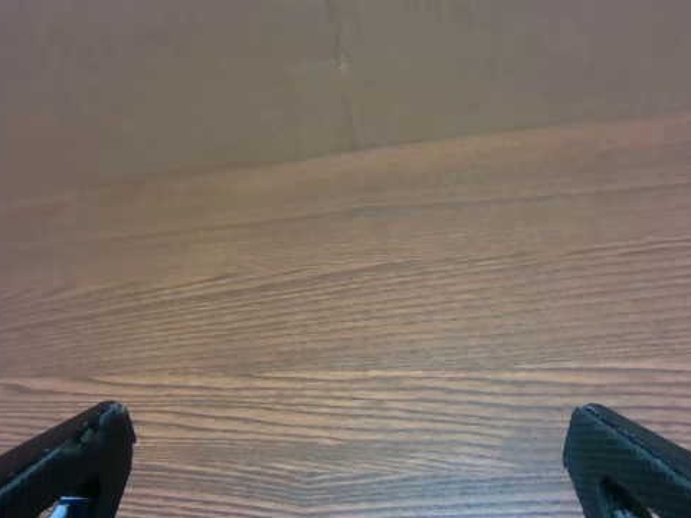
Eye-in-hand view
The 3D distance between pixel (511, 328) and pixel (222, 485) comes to 8.3 inches.
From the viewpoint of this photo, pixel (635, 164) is 18.0 inches away.
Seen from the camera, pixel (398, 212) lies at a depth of 18.6 inches.
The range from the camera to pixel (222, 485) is 10.6 inches.
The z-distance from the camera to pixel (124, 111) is 24.7 inches.
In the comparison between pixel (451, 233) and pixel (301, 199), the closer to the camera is pixel (451, 233).
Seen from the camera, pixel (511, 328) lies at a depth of 12.6 inches.
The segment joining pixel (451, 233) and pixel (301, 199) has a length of 7.6 inches.
